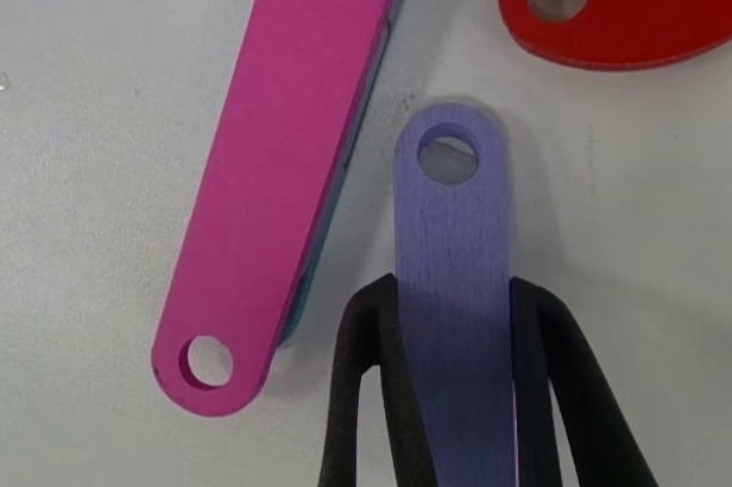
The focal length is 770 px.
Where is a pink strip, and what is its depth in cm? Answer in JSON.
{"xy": [285, 152], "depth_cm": 12.3}
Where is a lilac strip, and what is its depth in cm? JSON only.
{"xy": [448, 223], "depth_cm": 11.6}
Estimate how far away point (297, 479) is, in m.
0.146
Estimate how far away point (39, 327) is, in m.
0.147
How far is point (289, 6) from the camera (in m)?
0.119
